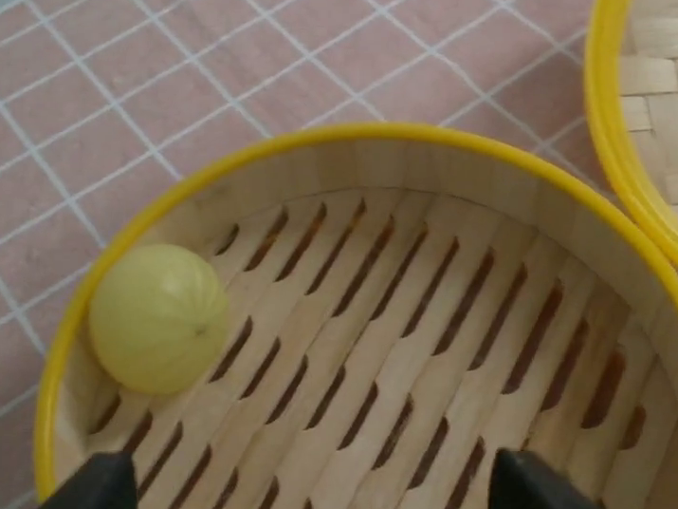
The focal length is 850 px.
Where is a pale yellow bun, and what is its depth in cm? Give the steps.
Position in the image: (158, 318)
Edge pixels: (107, 372), (211, 267)
Size in pixels = sqrt((211 - 107)^2 + (372 - 267)^2) = 148 px
Actual size ≈ 5.4 cm
Depth = focal length * actual size / size in pixels = 850 * 5.4 / 148 = 31.0 cm
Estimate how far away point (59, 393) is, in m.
0.291
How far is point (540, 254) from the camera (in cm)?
33.3
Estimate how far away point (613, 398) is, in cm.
31.0
